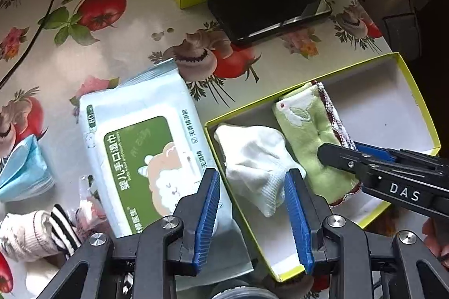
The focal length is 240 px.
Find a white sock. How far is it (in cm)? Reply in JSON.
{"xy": [251, 157], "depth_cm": 18.6}
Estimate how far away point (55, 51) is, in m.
0.21
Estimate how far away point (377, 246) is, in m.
0.07
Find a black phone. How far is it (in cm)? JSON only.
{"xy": [271, 7], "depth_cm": 28.5}
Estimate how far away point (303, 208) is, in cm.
8.9
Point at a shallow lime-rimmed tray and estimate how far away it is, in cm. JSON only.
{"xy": [389, 102], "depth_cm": 29.4}
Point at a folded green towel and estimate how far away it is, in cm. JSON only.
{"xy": [311, 134], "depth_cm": 21.4}
